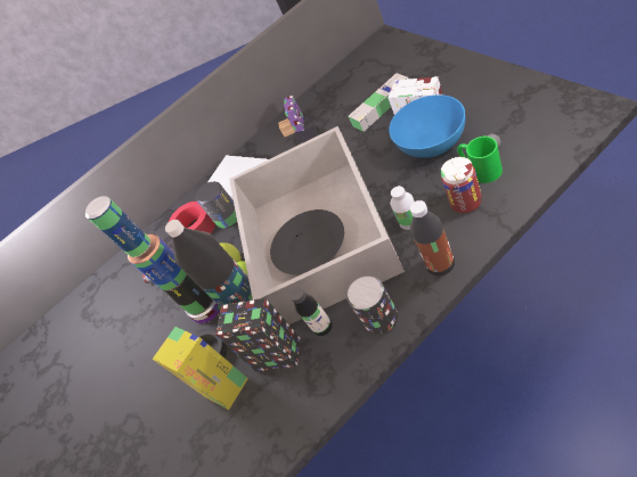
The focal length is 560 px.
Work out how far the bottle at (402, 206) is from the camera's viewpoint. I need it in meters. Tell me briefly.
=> The depth of the bottle at (402, 206) is 1.20 metres.
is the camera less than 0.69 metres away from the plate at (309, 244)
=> No.
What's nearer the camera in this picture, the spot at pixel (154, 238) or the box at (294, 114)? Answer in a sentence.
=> Looking at the spot at pixel (154, 238) and the box at (294, 114), the camera sits closer to the spot at pixel (154, 238).
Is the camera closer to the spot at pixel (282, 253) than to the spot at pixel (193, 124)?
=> Yes.
